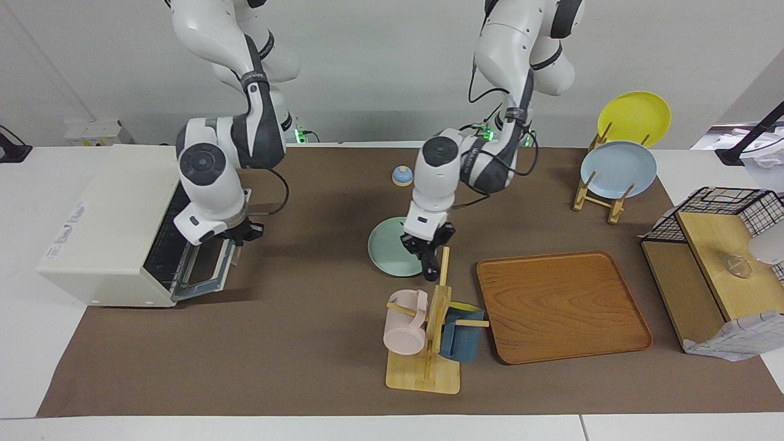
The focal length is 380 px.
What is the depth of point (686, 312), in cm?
91.6
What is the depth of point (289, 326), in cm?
89.3
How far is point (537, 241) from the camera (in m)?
1.042
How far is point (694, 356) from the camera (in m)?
0.863
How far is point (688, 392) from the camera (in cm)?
82.5
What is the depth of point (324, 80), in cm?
172.8
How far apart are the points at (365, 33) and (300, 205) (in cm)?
87.1
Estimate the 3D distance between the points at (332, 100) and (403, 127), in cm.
39.3
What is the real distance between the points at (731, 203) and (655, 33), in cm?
109.7
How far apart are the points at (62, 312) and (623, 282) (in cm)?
138.5
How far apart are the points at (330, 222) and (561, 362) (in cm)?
67.7
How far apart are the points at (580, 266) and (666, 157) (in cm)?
59.2
